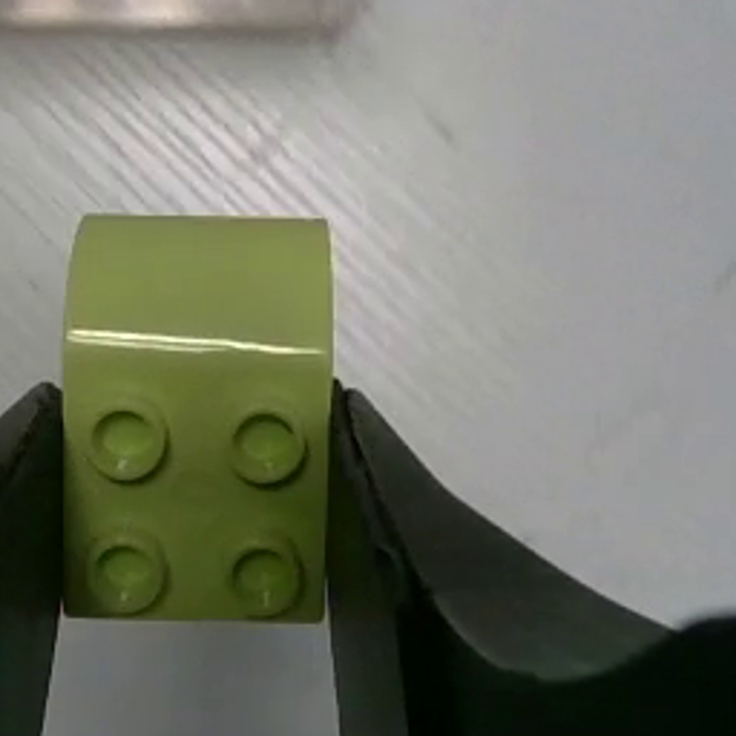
[request] width check, the yellow-green lego vs 2 centimetres: is it wider
(Y/N)
[reply] Y
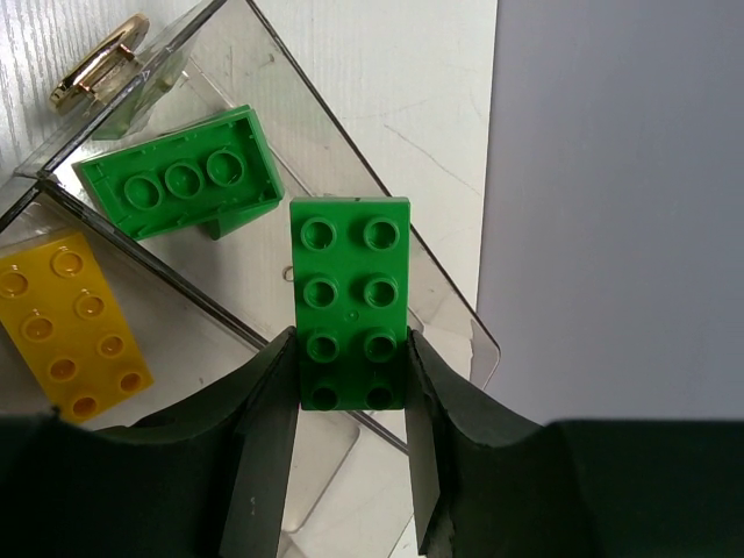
[request] width check, the green two-by-four brick vs 6.5 centimetres: is it wider
(Y/N)
[reply] N
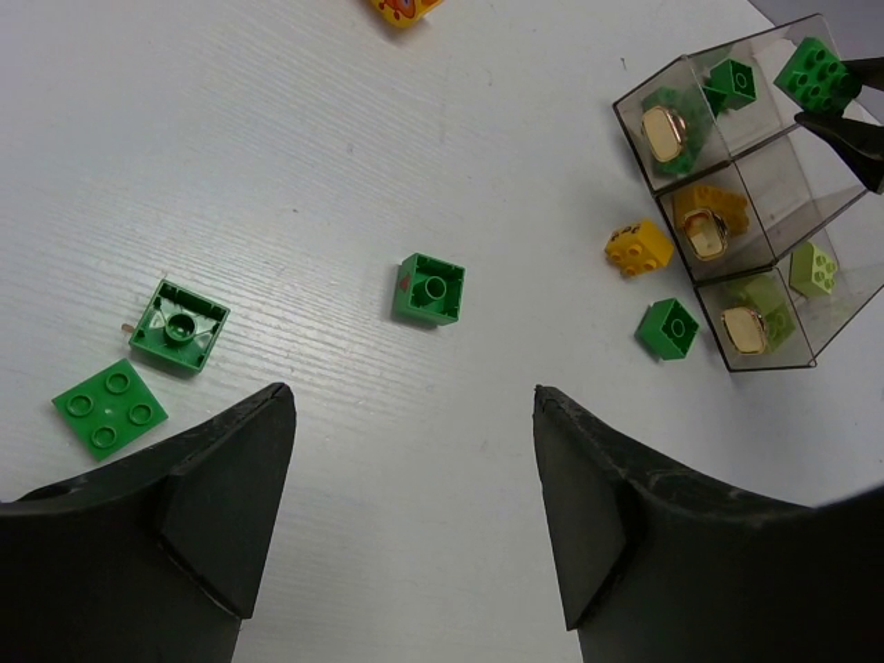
[request] width check, the small green brick @ (670, 328) vs 2 centimetres: is it wider
(Y/N)
[reply] Y
